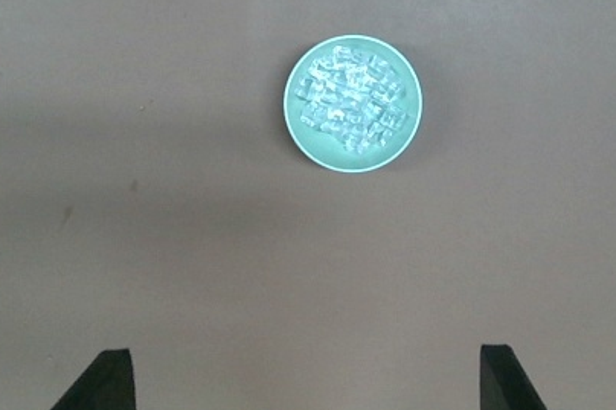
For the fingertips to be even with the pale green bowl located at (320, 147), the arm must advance 43.7 cm.
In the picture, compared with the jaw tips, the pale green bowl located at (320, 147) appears higher.
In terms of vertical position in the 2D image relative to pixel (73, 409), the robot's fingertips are further up.
